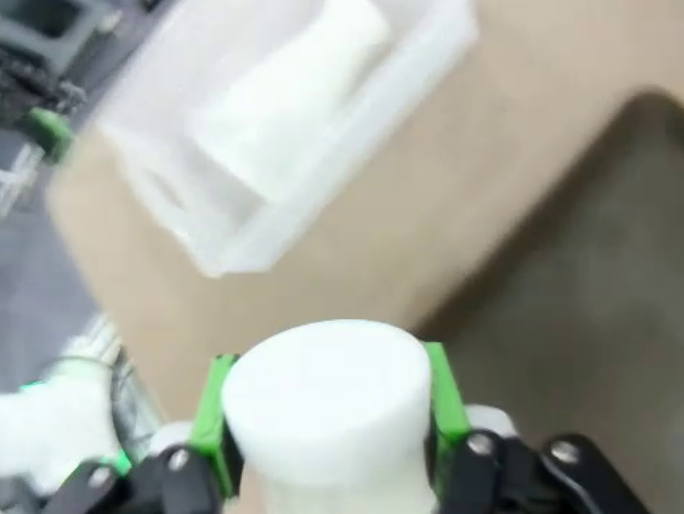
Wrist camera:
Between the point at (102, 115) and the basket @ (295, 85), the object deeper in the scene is the point at (102, 115).
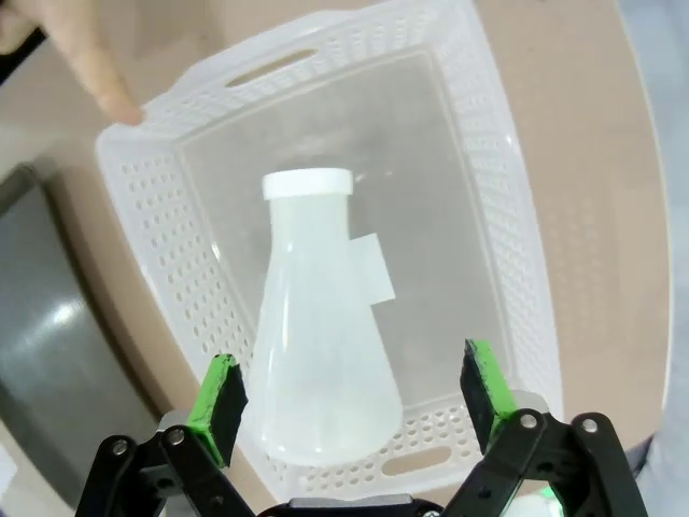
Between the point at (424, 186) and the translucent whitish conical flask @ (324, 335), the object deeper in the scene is the point at (424, 186).
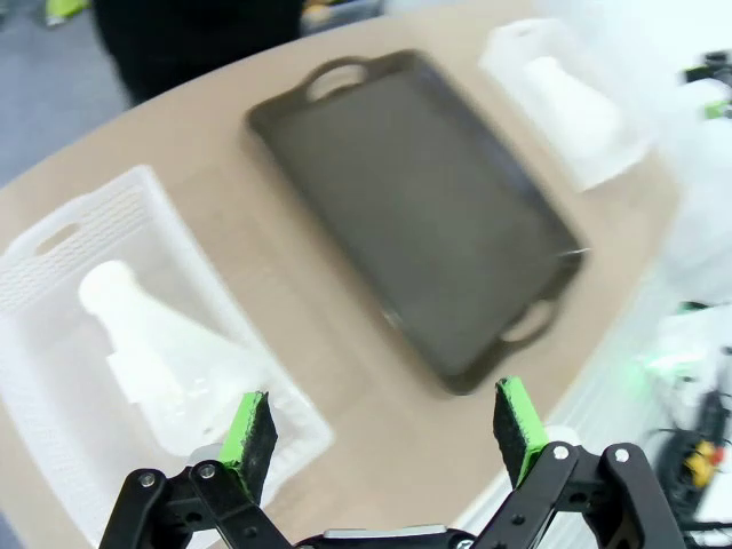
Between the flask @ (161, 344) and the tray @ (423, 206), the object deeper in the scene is the tray.
